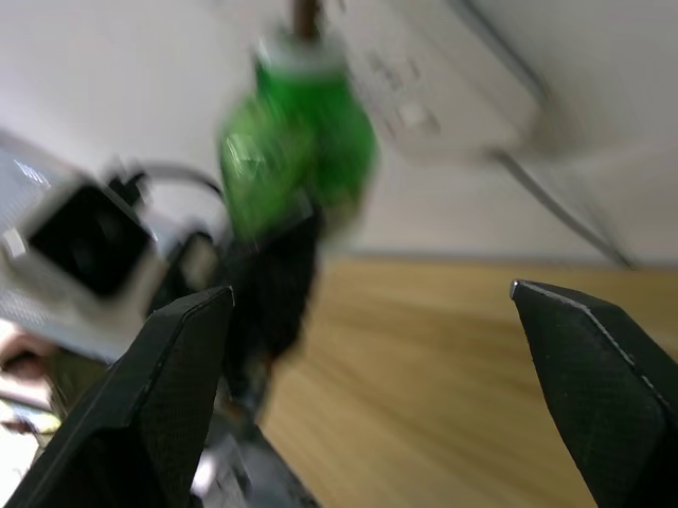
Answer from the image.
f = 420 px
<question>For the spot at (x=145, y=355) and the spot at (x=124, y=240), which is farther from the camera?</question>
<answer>the spot at (x=124, y=240)</answer>
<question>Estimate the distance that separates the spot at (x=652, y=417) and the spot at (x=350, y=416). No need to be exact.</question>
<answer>about 0.47m</answer>
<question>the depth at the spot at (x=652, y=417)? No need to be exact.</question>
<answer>about 0.06m</answer>
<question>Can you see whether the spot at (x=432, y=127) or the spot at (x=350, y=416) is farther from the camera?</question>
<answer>the spot at (x=350, y=416)</answer>
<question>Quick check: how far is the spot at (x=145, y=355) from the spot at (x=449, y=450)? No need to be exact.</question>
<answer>about 0.36m</answer>
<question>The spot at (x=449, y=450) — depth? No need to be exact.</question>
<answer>about 0.36m</answer>
